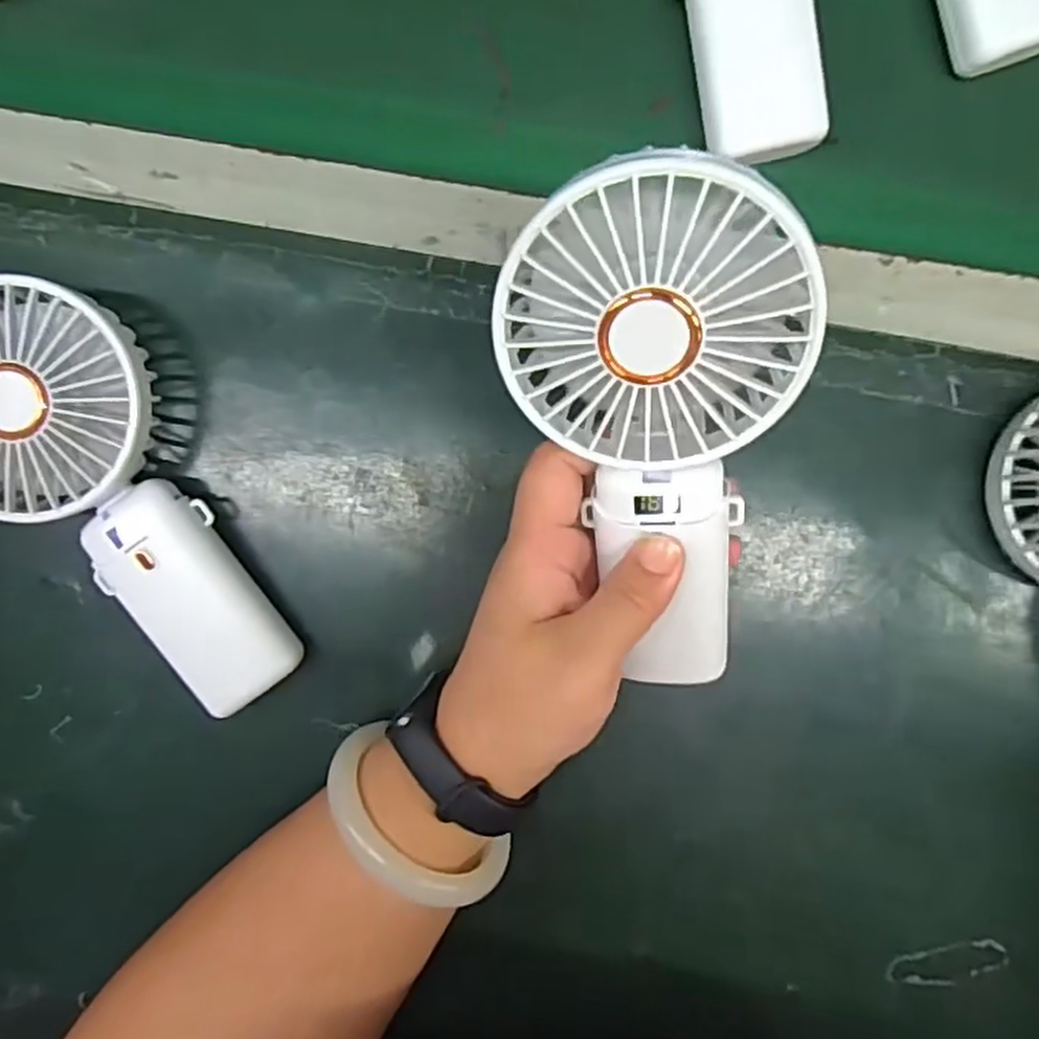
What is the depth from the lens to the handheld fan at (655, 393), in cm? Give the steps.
Edge pixels: (774, 186), (626, 680)
Physical span across the view ~ 17.0 cm
Apparent span = sqrt((774 - 626)**2 + (680 - 186)**2) = 516 px
Focal length ~ 790 px
Depth = focal length * physical span / apparent span = 790 * 17.0 / 516 = 26.0 cm
